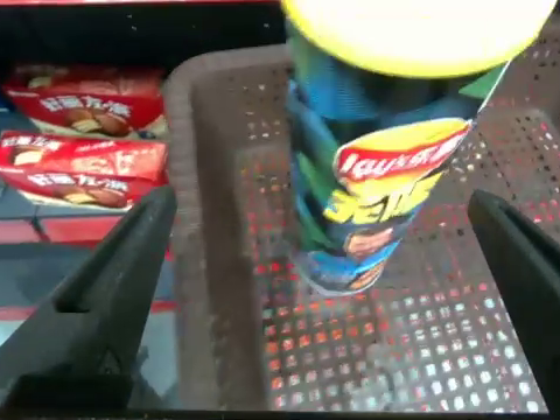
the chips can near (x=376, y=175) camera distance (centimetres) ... 13.3
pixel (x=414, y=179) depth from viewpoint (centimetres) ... 13.8
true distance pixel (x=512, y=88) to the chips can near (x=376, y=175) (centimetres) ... 29.7
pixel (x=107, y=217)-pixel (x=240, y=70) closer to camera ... pixel (x=240, y=70)
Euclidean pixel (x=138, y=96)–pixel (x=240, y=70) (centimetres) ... 35.3
